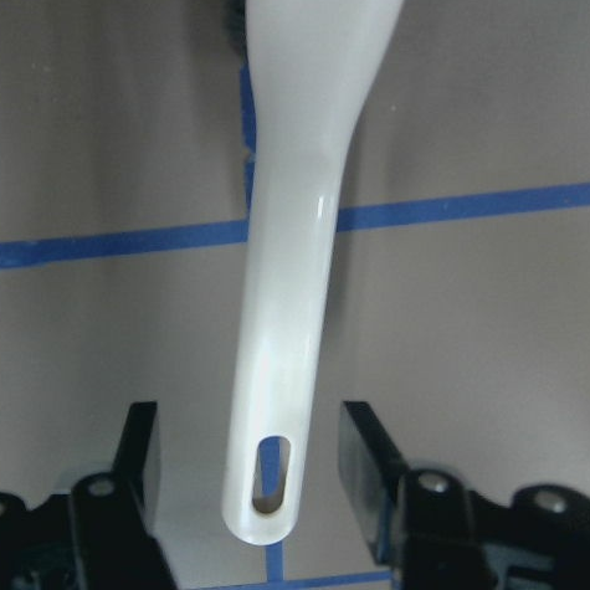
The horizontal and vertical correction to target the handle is 1.5 cm to the right and 10.0 cm up.
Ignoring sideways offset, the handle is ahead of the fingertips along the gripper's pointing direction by 0.6 cm.
